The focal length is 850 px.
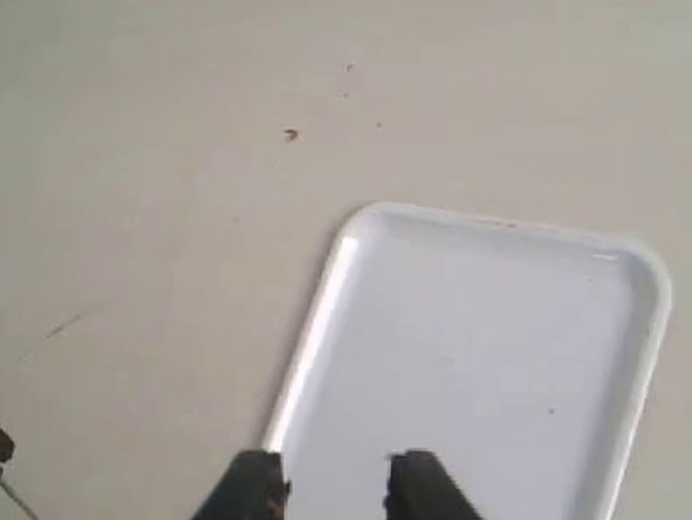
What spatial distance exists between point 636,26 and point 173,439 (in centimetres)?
36.6

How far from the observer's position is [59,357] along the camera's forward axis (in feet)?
2.061

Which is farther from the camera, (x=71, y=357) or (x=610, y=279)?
(x=71, y=357)

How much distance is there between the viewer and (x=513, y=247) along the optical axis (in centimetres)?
45.3

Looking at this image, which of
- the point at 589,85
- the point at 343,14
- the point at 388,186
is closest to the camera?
the point at 589,85

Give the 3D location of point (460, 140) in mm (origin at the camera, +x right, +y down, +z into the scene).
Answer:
(67, -70, 500)

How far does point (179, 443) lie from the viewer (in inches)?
21.13

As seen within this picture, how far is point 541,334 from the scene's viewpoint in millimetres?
429

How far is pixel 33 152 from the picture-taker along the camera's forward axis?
737 mm

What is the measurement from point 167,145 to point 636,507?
42.2cm

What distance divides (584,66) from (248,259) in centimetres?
23.9

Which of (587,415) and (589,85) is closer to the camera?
(587,415)

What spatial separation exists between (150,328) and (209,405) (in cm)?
8.5

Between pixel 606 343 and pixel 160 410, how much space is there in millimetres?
292

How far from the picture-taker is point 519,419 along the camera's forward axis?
0.421 meters

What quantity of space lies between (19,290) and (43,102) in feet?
0.587

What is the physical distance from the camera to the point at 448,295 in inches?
18.32

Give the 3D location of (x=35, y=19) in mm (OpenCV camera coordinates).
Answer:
(-294, -227, 808)

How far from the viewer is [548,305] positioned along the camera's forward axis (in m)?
0.432

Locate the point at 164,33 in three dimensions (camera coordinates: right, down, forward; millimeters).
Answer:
(-147, -183, 692)

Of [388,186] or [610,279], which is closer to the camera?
[610,279]

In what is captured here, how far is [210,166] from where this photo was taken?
2.002 ft

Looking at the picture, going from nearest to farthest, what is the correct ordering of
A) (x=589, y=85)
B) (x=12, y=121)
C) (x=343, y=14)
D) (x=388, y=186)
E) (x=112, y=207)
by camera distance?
(x=589, y=85) < (x=388, y=186) < (x=343, y=14) < (x=112, y=207) < (x=12, y=121)
